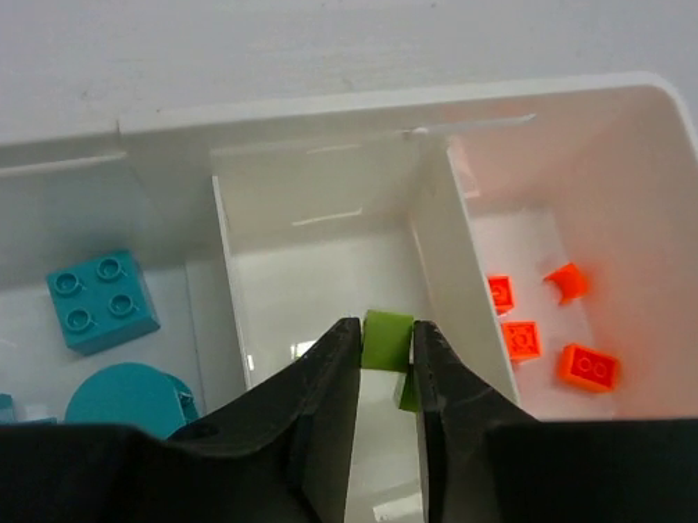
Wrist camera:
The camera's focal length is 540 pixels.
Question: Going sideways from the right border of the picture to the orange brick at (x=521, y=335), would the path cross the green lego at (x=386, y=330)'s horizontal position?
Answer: no

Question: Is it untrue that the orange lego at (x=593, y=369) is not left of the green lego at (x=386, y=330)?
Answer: no

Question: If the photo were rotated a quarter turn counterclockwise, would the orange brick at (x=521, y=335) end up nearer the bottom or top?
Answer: top

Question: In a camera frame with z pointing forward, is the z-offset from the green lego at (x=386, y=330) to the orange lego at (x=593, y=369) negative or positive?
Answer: positive

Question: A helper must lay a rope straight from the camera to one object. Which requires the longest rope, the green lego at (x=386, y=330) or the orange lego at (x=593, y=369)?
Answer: the orange lego

